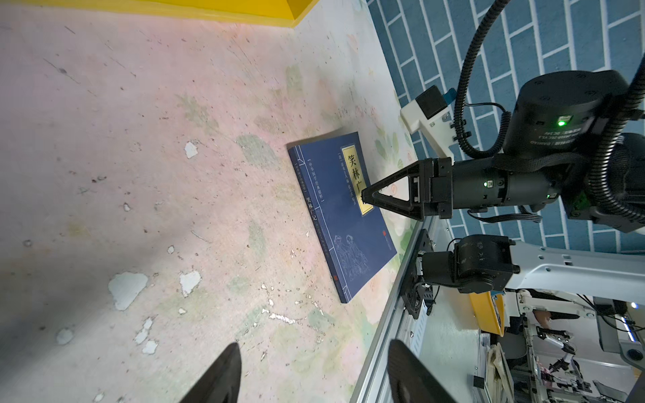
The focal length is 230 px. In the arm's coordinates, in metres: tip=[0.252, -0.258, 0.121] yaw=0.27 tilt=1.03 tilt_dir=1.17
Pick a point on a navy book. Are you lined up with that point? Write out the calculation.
Navy book: pixel (328, 161)
Spot straight below the gripper: (204, 324)
Gap right in the image ≈ 0.123 m
Gap up in the image ≈ 0.166 m
Image right, in the arm's axes = (cos(yaw), sin(yaw)) = (cos(0.27), sin(0.27)) = (0.964, 0.267)
Image up, in the arm's axes = (-sin(yaw), cos(yaw)) = (-0.267, 0.964)
Move = gap right × image right + gap up × image up = 0.123 × (0.964, 0.267) + 0.166 × (-0.267, 0.964) = (0.074, 0.193) m
New position = tip + move = (0.252, -0.258) + (0.074, 0.193) = (0.326, -0.065) m
Length of the move = √(0.074² + 0.193²) = 0.207 m
Lined up (within 0.02 m)? 0.207 ≥ 0.02, so no
